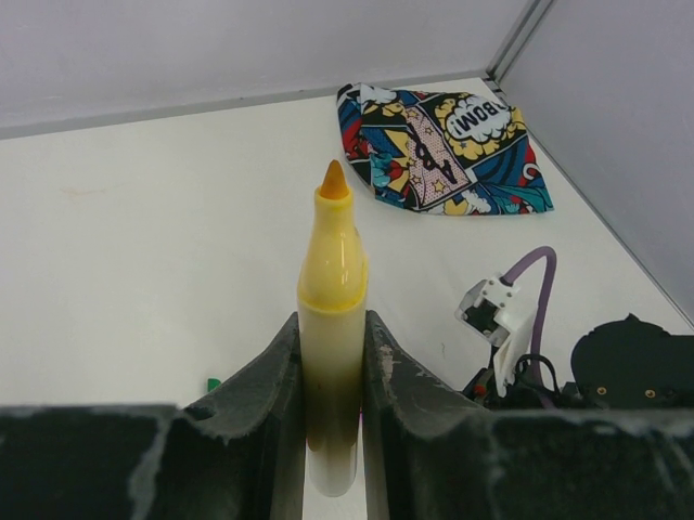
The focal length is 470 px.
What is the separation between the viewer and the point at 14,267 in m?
0.420

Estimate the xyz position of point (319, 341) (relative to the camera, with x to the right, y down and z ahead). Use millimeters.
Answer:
(-6, 18, 101)

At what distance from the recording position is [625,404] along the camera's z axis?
0.240m

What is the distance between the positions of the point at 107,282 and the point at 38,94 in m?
0.238

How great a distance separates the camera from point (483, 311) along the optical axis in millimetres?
324

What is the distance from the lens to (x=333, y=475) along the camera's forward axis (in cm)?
12.8

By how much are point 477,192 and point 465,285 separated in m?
0.140

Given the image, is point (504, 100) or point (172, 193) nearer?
point (172, 193)

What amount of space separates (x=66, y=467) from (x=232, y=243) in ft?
1.573

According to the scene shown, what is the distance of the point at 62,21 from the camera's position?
0.453 metres

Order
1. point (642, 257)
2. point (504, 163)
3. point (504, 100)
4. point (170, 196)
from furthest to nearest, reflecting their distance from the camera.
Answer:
point (504, 100), point (642, 257), point (504, 163), point (170, 196)

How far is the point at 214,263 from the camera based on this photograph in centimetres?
48.0

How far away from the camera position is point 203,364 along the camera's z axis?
1.385 feet

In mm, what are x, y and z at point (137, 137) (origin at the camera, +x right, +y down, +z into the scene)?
(-244, -143, 539)

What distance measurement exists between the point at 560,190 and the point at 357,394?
686 millimetres

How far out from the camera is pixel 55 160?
492mm

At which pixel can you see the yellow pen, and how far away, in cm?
[332,271], 9.2 cm

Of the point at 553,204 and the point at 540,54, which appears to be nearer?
the point at 553,204
